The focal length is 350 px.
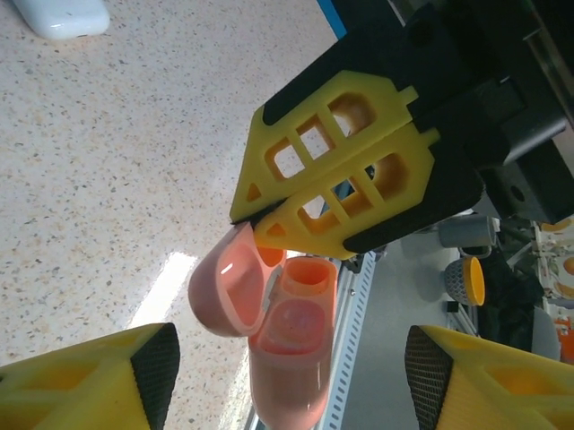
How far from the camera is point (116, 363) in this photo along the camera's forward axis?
0.069 meters

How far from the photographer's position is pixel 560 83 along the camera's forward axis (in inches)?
3.06

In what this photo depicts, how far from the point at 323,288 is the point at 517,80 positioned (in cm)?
7.7

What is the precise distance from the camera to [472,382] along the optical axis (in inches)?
2.53

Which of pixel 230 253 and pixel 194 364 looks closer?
pixel 230 253

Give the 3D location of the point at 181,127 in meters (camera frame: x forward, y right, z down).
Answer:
(0.327, -0.099, -0.082)

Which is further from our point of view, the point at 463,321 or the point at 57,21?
the point at 463,321

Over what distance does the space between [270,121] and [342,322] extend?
1.427 feet

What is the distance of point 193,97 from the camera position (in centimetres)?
34.3

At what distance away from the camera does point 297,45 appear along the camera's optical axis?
1.652 ft

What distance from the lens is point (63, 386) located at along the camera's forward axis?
66mm

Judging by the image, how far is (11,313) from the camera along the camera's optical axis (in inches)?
8.27

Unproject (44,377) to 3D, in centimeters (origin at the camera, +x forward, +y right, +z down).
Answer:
(6.6, -4.6, 3.1)

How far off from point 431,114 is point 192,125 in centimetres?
29.2

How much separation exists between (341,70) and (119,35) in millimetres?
283

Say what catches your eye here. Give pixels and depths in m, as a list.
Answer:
- case (287,349): 0.086 m

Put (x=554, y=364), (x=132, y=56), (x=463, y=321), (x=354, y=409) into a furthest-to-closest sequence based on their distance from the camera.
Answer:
(x=463, y=321)
(x=354, y=409)
(x=132, y=56)
(x=554, y=364)

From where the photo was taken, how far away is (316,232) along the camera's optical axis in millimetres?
104
